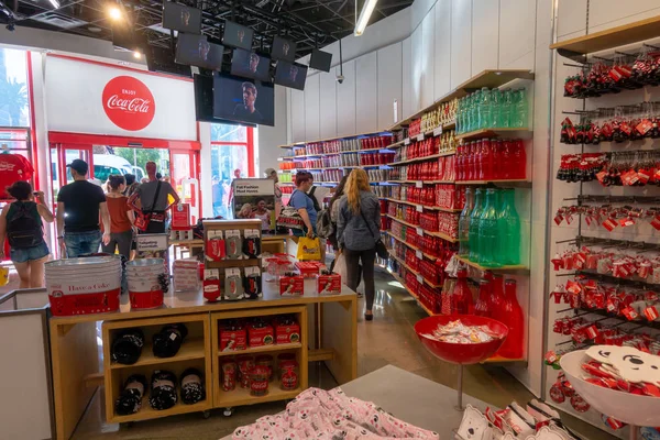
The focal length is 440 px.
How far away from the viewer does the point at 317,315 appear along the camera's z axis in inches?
153

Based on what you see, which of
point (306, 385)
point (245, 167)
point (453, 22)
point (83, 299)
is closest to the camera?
point (83, 299)

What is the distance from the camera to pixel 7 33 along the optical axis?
26.8 feet

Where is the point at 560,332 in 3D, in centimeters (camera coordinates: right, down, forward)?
(144, 71, 274)

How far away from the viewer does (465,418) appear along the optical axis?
153 centimetres

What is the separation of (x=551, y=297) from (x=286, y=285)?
6.05ft

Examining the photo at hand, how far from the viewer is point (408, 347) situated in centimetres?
434

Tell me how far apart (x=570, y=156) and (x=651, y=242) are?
0.65 meters

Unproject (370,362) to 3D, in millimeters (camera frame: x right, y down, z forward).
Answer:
(365, 1297, 3977)

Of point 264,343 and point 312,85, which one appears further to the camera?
point 312,85

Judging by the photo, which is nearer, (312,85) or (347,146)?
(347,146)

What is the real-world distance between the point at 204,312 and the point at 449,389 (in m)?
1.63

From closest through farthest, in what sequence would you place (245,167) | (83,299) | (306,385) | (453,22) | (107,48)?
(83,299) < (306,385) < (453,22) < (107,48) < (245,167)

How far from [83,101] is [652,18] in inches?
419

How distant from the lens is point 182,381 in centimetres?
304

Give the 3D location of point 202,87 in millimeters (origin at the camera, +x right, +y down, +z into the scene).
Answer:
(-2474, -2582, 8508)

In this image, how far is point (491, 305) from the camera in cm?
357

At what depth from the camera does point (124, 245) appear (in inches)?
231

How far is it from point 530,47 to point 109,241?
525cm

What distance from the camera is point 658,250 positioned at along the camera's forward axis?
2371 millimetres

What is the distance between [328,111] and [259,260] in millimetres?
7300

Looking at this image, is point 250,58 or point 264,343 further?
point 250,58

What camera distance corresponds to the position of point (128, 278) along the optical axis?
2738 millimetres
